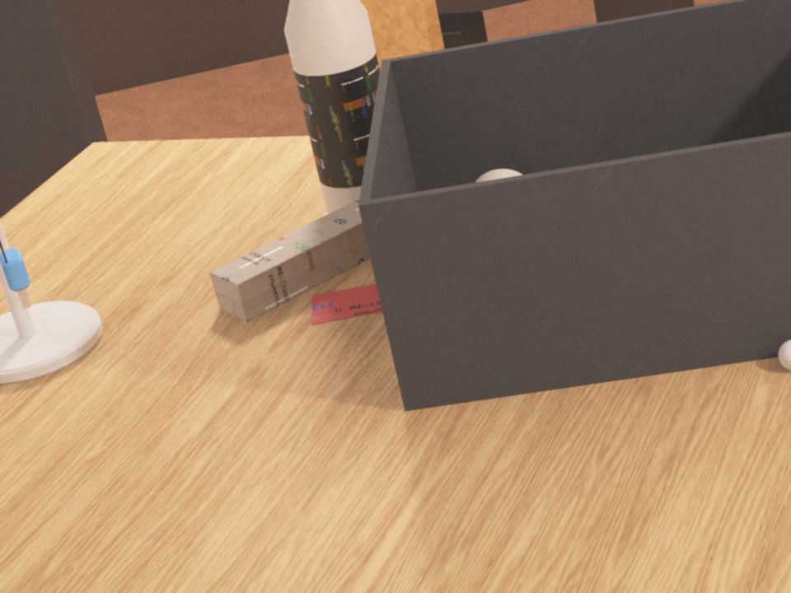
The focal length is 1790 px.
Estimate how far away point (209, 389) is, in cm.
141.5
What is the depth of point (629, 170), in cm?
122.8
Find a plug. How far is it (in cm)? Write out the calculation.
Location: (16, 274)
Opposite edges: (8, 249), (27, 307)
Apparent size = sqrt((27 - 8)^2 + (307 - 249)^2) = 61 px
Physical size: about 4.7 cm
Distance = focal length * physical size / apparent size = 1790 * 4.7 / 61 = 137.9 cm
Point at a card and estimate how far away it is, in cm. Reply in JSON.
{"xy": [345, 304], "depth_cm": 150.1}
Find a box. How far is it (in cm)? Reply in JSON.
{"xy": [292, 264], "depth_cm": 152.2}
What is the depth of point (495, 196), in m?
1.242
